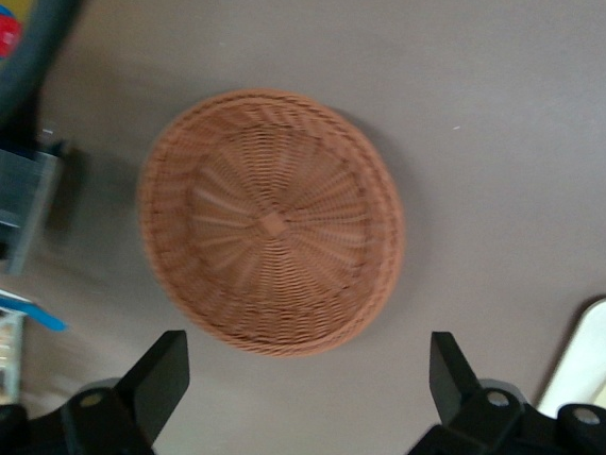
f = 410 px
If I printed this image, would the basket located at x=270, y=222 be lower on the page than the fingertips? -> No.
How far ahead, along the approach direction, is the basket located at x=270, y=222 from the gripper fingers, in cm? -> 30.8 centimetres in the pointing direction.
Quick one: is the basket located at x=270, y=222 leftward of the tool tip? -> yes
